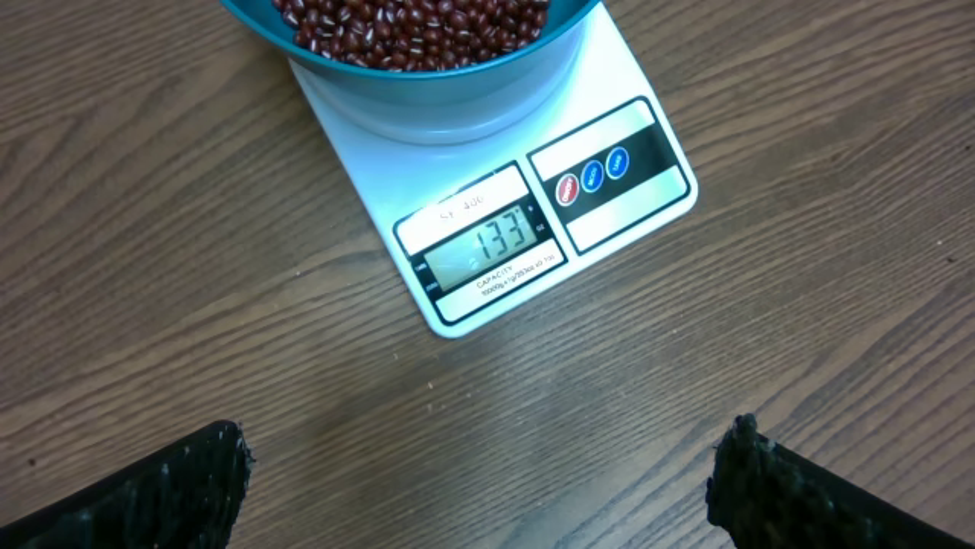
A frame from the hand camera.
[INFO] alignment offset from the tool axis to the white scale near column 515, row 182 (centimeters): 1.3 right; 0.8 up
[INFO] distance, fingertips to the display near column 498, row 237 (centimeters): 15.1
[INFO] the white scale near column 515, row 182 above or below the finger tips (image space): above
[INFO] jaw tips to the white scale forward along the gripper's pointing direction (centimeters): 16.2
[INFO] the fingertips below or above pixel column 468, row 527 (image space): above
